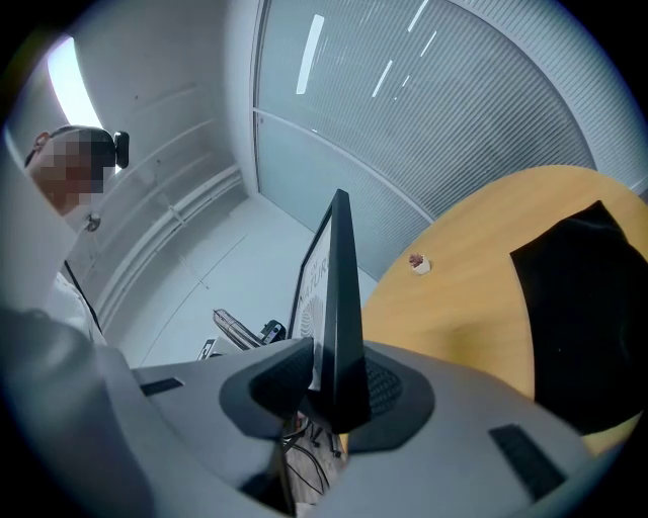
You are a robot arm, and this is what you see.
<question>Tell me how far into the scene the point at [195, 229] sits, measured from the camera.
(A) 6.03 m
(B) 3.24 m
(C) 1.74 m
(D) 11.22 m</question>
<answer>C</answer>
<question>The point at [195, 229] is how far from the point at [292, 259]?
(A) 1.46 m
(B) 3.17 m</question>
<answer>A</answer>
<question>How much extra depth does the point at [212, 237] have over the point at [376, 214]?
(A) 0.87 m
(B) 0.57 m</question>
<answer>B</answer>
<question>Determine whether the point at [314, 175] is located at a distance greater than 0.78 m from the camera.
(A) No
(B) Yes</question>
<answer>B</answer>
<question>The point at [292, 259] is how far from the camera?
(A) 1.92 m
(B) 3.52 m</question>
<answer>A</answer>
